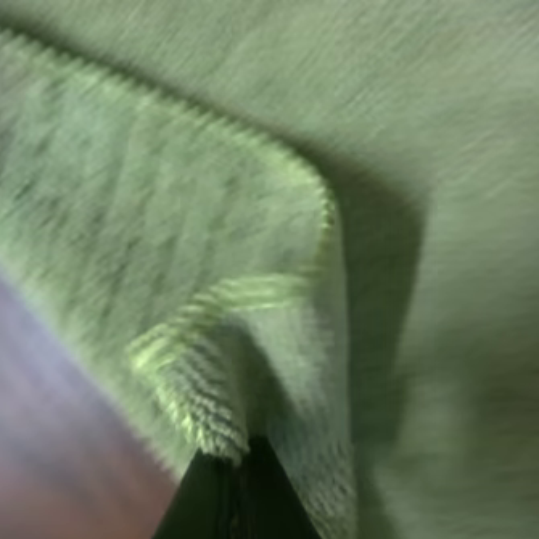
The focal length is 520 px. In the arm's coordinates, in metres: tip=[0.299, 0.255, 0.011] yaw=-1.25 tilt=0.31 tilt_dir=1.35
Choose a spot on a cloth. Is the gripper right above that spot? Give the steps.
Cloth: pixel (366, 235)
Spot straight below the gripper: (250, 425)
Offset right in the image ≈ 0.021 m
Offset up in the image ≈ 0.041 m
Image right, in the arm's axes = (cos(yaw), sin(yaw)) = (cos(-1.25), sin(-1.25)) = (0.315, -0.949)
Image up, in the arm's axes = (-sin(yaw), cos(yaw)) = (0.949, 0.315)
Move = offset right × image right + offset up × image up = 0.021 × (0.315, -0.949) + 0.041 × (0.949, 0.315) = (0.046, -0.007) m
Target = tip + move = (0.299, 0.255) + (0.046, -0.007) = (0.345, 0.248) m
Distance to move = √(0.046² + (-0.007)²) = 0.047 m
Lined up (within 0.02 m)? 0.047 ≥ 0.02, so no
